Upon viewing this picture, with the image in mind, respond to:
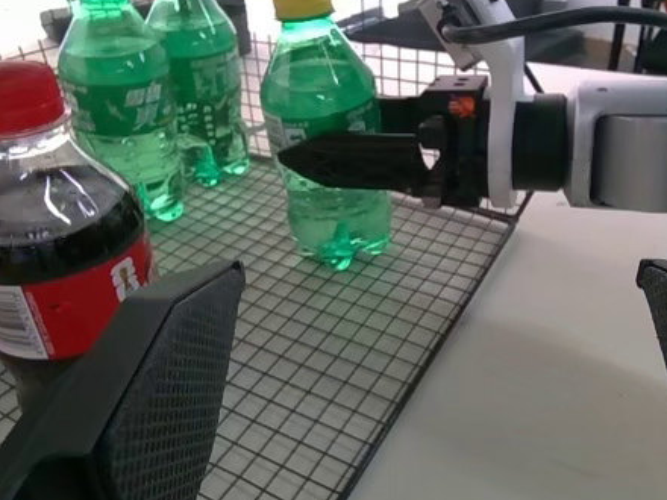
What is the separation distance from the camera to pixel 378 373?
288mm

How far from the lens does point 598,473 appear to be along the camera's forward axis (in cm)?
23.7

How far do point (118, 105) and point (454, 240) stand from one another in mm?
211

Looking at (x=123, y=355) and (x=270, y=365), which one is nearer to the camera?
(x=123, y=355)

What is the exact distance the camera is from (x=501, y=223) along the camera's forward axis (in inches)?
15.25

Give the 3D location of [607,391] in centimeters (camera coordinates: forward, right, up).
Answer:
(26.8, 12.6, -6.6)

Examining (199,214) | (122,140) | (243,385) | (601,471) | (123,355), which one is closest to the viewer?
(123,355)

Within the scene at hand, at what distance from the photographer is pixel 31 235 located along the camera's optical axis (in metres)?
0.196

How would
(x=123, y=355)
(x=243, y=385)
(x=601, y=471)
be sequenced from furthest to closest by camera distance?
1. (x=243, y=385)
2. (x=601, y=471)
3. (x=123, y=355)

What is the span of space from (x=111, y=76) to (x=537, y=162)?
0.749 feet

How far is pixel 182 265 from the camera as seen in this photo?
1.192 feet

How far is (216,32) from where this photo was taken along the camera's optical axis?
1.281ft

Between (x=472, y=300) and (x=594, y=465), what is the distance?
110 millimetres

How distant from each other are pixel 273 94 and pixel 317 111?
0.026 meters

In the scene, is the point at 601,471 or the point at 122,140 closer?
the point at 601,471

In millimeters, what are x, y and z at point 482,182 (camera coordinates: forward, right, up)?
(279, 71, 32)

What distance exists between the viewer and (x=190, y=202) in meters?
0.424

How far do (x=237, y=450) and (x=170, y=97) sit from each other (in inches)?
8.25

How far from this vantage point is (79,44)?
1.086 feet

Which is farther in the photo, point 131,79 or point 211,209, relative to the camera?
point 211,209

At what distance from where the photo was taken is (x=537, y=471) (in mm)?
240

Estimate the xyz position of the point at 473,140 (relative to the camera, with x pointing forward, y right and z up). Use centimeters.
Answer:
(27.1, 6.5, 5.1)

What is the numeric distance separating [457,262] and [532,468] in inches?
5.55
